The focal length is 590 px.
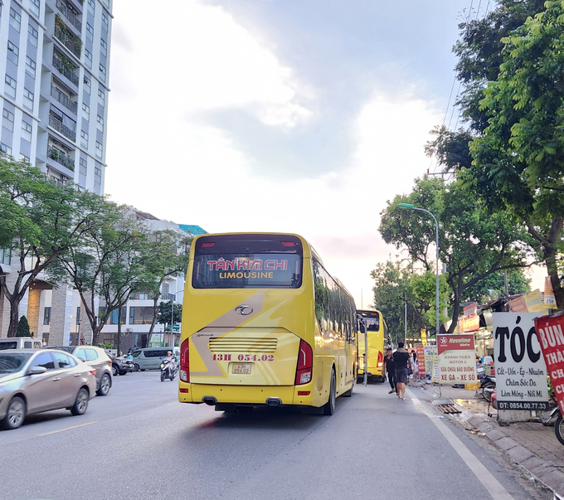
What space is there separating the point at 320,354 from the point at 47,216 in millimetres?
22152

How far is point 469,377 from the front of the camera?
1731 cm

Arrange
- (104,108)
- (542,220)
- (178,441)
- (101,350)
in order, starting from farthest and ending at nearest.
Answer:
1. (104,108)
2. (101,350)
3. (542,220)
4. (178,441)

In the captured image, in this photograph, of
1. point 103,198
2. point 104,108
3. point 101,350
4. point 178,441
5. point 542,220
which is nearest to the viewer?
point 178,441

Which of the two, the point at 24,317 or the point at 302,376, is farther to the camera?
the point at 24,317

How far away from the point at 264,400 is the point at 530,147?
577 centimetres

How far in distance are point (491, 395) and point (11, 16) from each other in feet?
130

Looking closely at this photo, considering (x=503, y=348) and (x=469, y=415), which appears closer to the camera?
(x=503, y=348)

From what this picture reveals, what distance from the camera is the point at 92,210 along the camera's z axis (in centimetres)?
3184

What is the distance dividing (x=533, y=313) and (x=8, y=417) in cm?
938

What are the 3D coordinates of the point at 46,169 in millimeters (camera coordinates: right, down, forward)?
(-17510, -5991, 43781)

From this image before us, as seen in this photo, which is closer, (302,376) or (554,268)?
(302,376)

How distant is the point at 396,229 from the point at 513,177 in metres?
27.1

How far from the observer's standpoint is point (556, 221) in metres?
14.9

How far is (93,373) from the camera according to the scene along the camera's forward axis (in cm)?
1334

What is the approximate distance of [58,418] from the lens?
11.9 m

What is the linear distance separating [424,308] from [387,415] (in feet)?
160

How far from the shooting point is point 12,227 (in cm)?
2336

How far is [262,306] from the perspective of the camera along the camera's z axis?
9812mm

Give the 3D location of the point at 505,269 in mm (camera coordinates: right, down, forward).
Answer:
(12760, 1089, 33562)

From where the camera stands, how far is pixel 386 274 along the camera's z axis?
191ft

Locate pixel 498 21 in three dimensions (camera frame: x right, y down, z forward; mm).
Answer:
(5559, -5868, 15070)

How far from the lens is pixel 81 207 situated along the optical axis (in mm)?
31703
